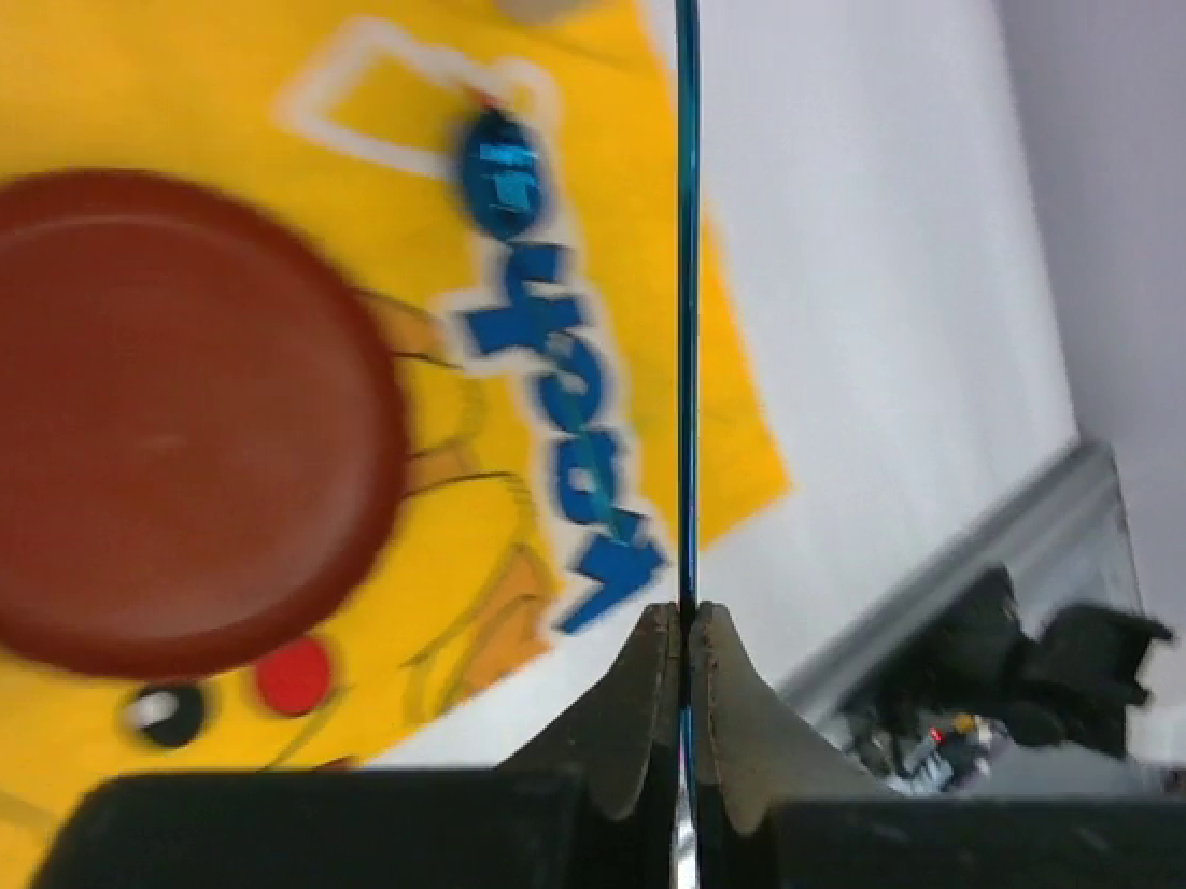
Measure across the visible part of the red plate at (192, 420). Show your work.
Actual size ~ 17.4 cm
Opposite edges: (193, 186), (193, 674)
Apparent size = 674 - 186 = 488 px
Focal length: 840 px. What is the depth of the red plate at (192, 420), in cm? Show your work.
Depth = focal length * actual size / apparent size = 840 * 17.4 / 488 = 30.0 cm
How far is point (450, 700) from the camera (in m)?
0.376
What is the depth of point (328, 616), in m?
0.324
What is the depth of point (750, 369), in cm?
48.1
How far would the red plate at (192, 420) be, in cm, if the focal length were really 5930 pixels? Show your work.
Depth = focal length * actual size / apparent size = 5930 * 17.4 / 488 = 211.4 cm
